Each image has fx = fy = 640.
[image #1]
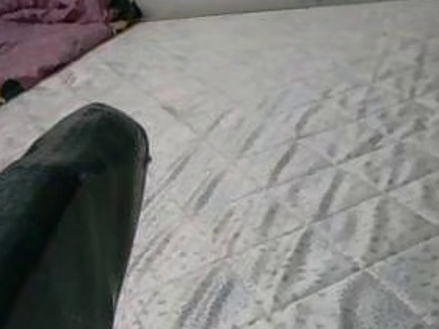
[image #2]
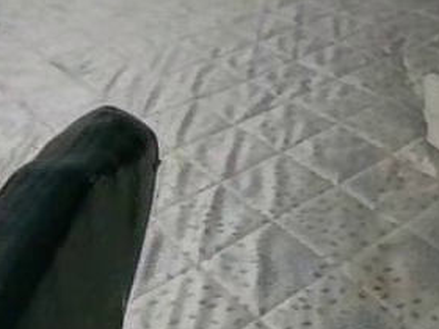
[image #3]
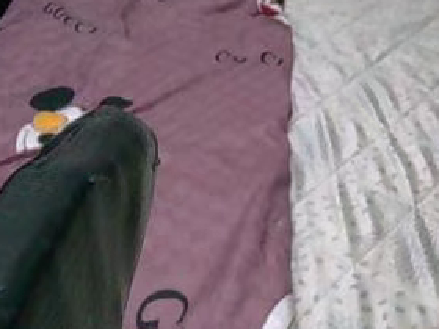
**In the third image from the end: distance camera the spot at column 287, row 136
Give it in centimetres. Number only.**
86.7

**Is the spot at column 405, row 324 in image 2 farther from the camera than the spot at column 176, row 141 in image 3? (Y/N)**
N.

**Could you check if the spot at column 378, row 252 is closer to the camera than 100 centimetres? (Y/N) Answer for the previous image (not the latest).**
Y.

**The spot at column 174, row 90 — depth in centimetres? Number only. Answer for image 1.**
113.8

